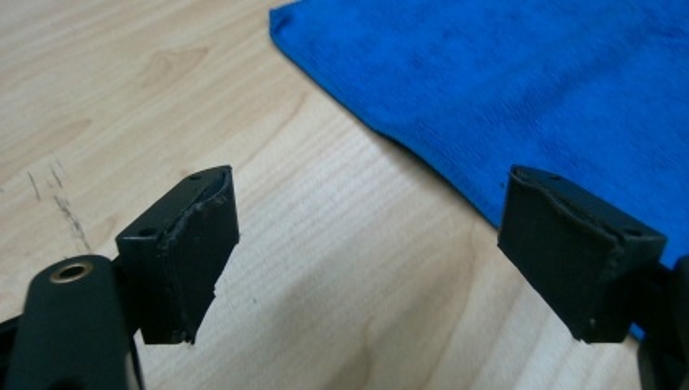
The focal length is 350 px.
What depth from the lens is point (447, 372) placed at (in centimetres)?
11.1

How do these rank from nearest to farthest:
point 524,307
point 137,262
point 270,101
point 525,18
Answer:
1. point 137,262
2. point 524,307
3. point 270,101
4. point 525,18

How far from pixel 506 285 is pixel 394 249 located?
0.041m

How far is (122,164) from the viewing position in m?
0.153

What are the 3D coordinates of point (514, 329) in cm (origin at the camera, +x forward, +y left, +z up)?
(11.6, -5.6, -4.4)

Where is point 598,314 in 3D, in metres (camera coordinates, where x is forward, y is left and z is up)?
(0.072, -0.052, -0.025)

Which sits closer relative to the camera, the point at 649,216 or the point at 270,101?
the point at 649,216

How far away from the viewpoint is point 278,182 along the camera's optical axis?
0.146 metres

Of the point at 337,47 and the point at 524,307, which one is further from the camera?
the point at 337,47

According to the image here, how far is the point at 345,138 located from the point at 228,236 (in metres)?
0.077

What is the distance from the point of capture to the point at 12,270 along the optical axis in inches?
5.19

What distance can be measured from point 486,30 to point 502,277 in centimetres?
13.3

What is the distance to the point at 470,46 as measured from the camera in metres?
0.180

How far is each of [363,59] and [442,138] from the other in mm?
61

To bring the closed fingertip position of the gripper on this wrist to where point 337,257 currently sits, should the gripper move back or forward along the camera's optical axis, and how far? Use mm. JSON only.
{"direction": "forward", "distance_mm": 22}

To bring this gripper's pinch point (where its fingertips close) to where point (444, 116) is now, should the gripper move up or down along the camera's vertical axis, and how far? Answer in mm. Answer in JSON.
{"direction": "up", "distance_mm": 31}

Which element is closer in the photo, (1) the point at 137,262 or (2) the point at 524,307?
(1) the point at 137,262

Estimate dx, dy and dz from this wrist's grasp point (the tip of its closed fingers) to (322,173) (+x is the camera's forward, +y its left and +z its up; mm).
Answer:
(40, 14, 5)

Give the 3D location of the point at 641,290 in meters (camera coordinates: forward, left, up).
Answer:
(0.068, -0.058, -0.019)

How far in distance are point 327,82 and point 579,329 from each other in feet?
0.459

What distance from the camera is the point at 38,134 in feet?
0.536

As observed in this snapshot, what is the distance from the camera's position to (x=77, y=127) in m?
0.164

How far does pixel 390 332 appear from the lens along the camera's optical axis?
0.117m

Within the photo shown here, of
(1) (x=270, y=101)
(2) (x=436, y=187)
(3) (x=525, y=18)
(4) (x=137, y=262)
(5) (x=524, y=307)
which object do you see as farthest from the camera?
(3) (x=525, y=18)

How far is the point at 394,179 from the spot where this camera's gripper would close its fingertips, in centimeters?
4.0

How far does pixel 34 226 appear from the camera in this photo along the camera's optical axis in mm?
140

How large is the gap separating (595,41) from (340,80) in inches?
5.12
